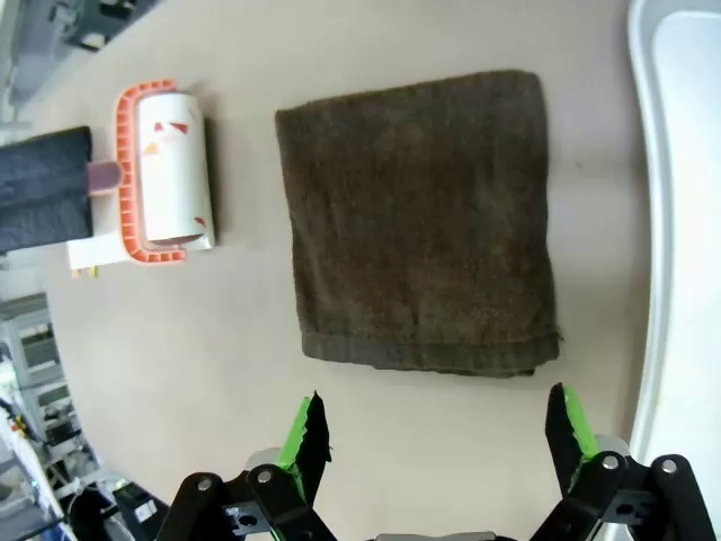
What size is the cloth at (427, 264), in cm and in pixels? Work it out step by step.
Real span: about 15.8 cm
Edge pixels: (407, 86), (440, 372)
Span in pixels = sqrt((440 - 407)^2 + (372 - 86)^2) = 288 px
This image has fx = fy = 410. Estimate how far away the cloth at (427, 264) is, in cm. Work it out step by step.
Depth = focal length * real span / span in pixels = 410 * 15.8 / 288 = 22.5 cm
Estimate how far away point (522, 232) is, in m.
0.190
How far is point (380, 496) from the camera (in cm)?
28.0
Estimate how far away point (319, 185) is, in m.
0.241
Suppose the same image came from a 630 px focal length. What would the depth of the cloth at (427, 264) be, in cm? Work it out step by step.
Depth = focal length * real span / span in pixels = 630 * 15.8 / 288 = 34.6 cm
